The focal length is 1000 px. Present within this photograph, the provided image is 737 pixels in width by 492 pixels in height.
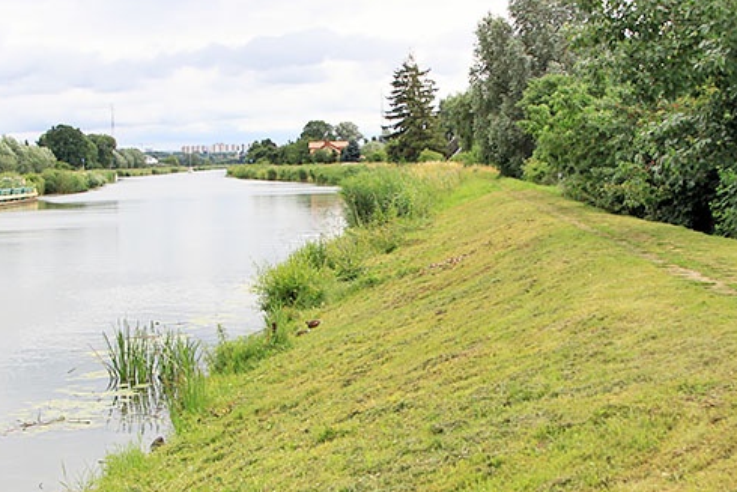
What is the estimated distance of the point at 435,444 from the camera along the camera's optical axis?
8106mm

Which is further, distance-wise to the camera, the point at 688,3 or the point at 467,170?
the point at 467,170

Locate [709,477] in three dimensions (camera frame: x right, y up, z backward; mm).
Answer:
(1970, -1340, -5734)

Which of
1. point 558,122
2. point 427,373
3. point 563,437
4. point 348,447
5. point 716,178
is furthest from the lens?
point 558,122

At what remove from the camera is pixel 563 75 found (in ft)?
127

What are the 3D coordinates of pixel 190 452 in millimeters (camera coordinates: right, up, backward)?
(-2026, -2347, -11452)

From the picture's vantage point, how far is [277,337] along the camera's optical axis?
17.3 metres

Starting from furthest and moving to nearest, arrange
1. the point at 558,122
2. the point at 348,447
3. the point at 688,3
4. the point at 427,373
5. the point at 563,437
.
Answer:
1. the point at 558,122
2. the point at 688,3
3. the point at 427,373
4. the point at 348,447
5. the point at 563,437

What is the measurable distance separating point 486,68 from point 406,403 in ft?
158

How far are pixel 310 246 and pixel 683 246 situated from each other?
13406mm

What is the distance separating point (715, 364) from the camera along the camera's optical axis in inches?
307

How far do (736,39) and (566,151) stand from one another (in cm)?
1575

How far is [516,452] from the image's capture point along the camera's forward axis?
23.6ft

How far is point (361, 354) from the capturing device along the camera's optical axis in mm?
14009

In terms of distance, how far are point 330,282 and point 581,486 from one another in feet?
56.3

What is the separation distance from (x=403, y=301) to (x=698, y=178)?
19.1ft

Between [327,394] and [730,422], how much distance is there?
6.26m

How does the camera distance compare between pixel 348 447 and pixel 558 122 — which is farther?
pixel 558 122

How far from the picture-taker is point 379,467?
797cm

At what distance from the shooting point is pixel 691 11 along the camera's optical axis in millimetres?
15824

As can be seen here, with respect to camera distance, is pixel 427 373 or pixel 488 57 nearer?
pixel 427 373

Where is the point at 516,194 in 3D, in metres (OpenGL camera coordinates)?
(5.13, 1.77, -34.50)

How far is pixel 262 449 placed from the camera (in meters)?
10.3
